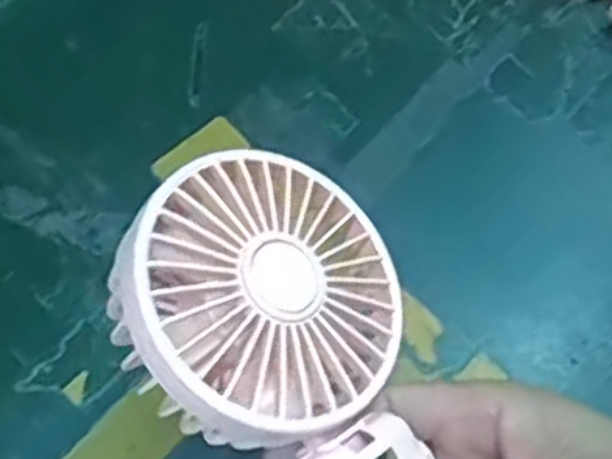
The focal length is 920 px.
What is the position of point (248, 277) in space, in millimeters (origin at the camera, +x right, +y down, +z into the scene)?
(-16, 13, 263)

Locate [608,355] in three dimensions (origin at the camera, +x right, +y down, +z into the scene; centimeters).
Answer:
(12.7, 5.3, 39.7)

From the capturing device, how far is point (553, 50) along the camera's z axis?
18.47 inches

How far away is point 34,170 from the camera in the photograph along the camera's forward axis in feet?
1.406

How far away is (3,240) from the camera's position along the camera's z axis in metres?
0.412

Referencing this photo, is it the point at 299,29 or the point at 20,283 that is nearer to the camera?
the point at 20,283

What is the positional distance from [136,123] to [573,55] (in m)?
0.220

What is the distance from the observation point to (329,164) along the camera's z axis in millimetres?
429

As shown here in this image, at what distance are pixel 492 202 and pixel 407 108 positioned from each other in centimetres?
6.2

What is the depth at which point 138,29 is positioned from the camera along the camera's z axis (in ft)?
1.547

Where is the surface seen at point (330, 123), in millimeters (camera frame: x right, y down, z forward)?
(12, -51, 442)

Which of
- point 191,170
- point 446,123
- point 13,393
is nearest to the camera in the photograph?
point 191,170

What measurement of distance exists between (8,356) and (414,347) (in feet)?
0.564

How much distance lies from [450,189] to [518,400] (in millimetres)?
157

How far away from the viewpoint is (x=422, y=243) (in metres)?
0.414

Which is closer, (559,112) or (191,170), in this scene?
(191,170)

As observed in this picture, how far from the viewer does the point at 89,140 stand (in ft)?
1.442

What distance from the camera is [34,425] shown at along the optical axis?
37.6cm

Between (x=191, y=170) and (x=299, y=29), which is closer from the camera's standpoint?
(x=191, y=170)

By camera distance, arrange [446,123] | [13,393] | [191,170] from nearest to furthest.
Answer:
[191,170], [13,393], [446,123]

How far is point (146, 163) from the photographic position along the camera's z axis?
1.427 feet

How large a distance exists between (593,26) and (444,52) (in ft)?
0.255

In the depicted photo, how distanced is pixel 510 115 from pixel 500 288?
0.093 m
